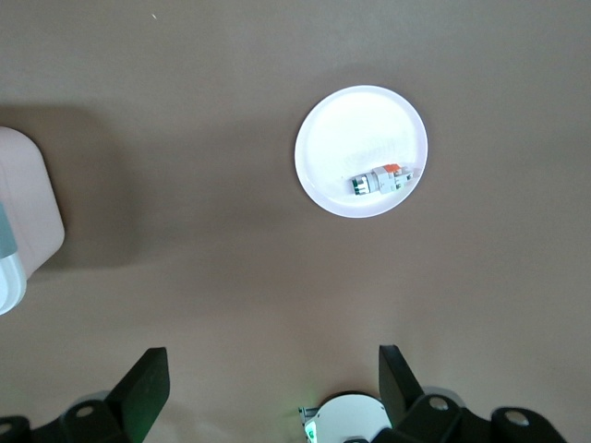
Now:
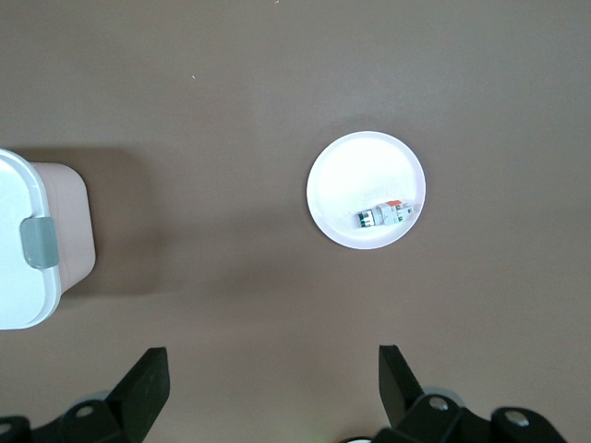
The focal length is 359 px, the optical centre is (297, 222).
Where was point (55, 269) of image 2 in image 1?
[15, 256]
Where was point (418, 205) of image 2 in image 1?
[418, 169]
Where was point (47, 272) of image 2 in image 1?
[6, 261]
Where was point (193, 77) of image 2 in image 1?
[154, 16]
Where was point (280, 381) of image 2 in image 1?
[270, 345]
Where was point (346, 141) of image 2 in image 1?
[340, 96]
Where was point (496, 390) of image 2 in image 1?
[483, 348]
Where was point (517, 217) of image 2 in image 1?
[524, 180]
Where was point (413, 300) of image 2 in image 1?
[407, 266]
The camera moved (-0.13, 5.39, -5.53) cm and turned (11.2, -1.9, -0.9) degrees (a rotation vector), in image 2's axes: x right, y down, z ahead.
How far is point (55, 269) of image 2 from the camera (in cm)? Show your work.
In image 1: (15, 256)
Lens distortion: small
With the camera's turn undone = (15, 256) rotated by (-11.2, 1.9, 0.9) degrees = (23, 323)
Disparity in y = 323 - 269 = 54 px
Pixels from centre = 323 - 222 = 101 px
Depth = (focal length * move down - pixels from centre * move ahead) / disparity = (359 * 5.39 - 101 * (-5.53)) / 54 = (1935.01 - (-558.53)) / 54 = 2493.54 / 54 = 46.2 cm
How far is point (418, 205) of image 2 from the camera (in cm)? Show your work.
In image 1: (418, 169)
Lens distortion: small
With the camera's turn undone = (418, 169) rotated by (-11.2, 1.9, 0.9) degrees = (431, 241)
Disparity in y = 241 - 205 = 36 px
Pixels from centre = 241 - 222 = 19 px
Depth = (focal length * move down - pixels from centre * move ahead) / disparity = (359 * 5.39 - 19 * (-5.53)) / 36 = (1935.01 - (-105.07)) / 36 = 2040.08 / 36 = 56.7 cm
